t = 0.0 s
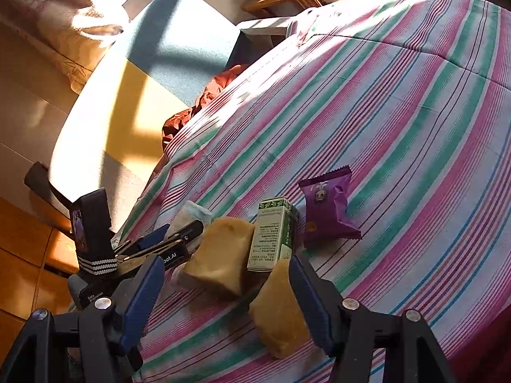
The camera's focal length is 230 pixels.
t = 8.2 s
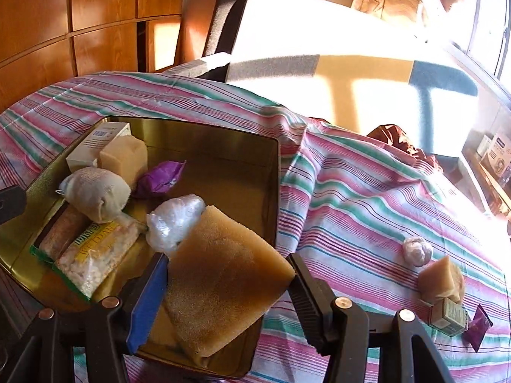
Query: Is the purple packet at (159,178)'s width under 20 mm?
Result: Nope
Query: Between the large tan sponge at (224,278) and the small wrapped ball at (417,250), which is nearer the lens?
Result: The large tan sponge
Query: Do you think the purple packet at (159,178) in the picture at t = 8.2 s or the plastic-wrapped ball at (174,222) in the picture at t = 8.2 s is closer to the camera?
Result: The plastic-wrapped ball
